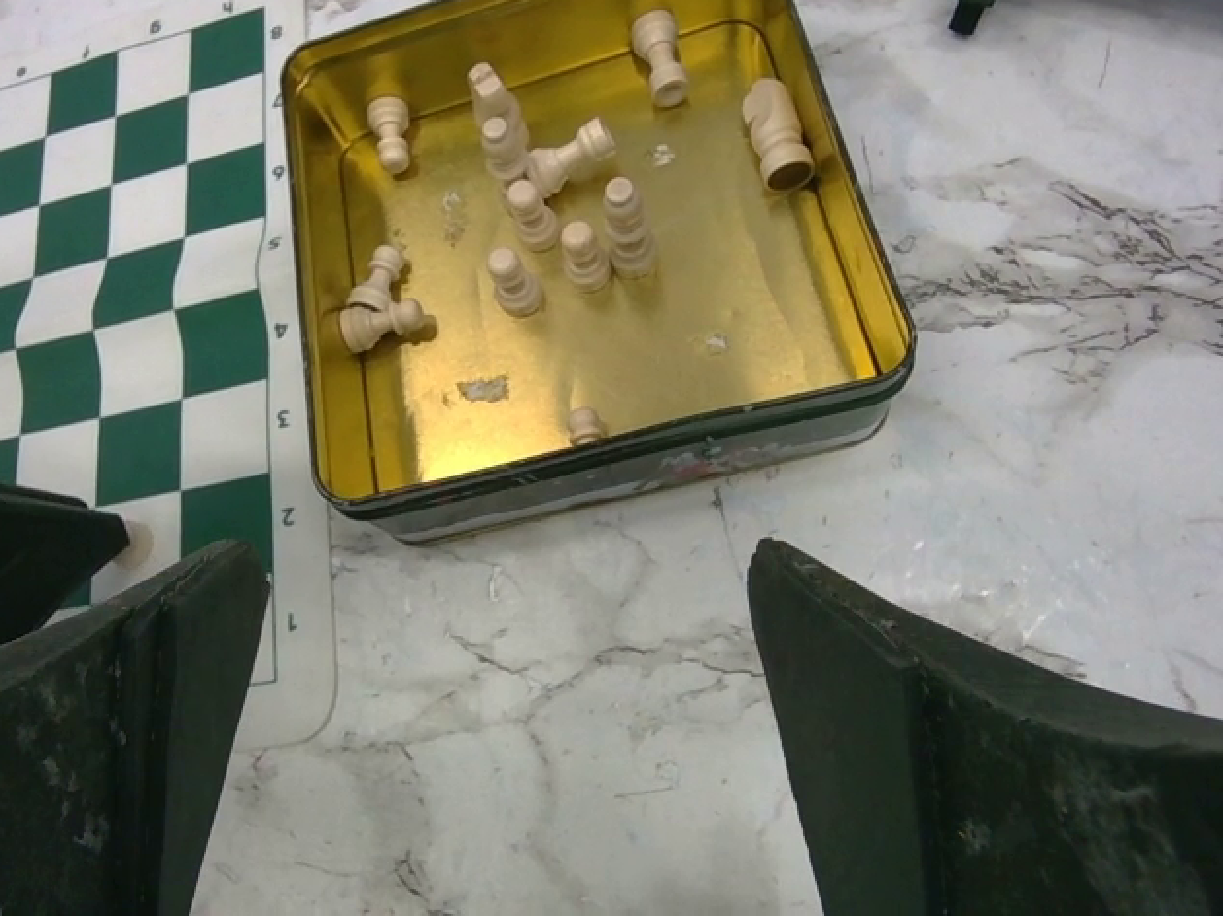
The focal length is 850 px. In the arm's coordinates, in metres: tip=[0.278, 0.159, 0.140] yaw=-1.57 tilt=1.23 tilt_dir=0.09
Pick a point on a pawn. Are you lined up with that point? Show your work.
Pawn: at (586, 263)
Going straight down, the gripper lands at: (615, 648)
Error right in the picture ~ -0.001 m
Error up in the picture ~ 0.125 m
Picture right, in the arm's axes = (cos(yaw), sin(yaw)) = (cos(-1.57), sin(-1.57)) = (0.001, -1.000)
Picture up, in the arm's axes = (-sin(yaw), cos(yaw)) = (1.000, 0.001)
Move = error right * picture right + error up * picture up = -0.001 * (0.001, -1.000) + 0.125 * (1.000, 0.001) = (0.125, 0.001) m
New position = tip + move = (0.278, 0.159) + (0.125, 0.001) = (0.403, 0.160) m
Distance to move = sqrt(0.125**2 + 0.001**2) = 0.125 m
Lined up (within 0.02 m)? 0.125 >= 0.02, so no
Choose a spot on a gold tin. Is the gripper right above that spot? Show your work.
Gold tin: at (735, 360)
Going straight down, the gripper lands at: (615, 648)
Error right in the picture ~ 0.045 m
Error up in the picture ~ 0.090 m
Picture right, in the arm's axes = (cos(yaw), sin(yaw)) = (cos(-1.57), sin(-1.57)) = (0.001, -1.000)
Picture up, in the arm's axes = (-sin(yaw), cos(yaw)) = (1.000, 0.001)
Move = error right * picture right + error up * picture up = 0.045 * (0.001, -1.000) + 0.090 * (1.000, 0.001) = (0.090, -0.045) m
New position = tip + move = (0.278, 0.159) + (0.090, -0.045) = (0.368, 0.114) m
Distance to move = sqrt(0.090**2 + (-0.045)**2) = 0.101 m
Lined up (within 0.02 m)? 0.101 >= 0.02, so no
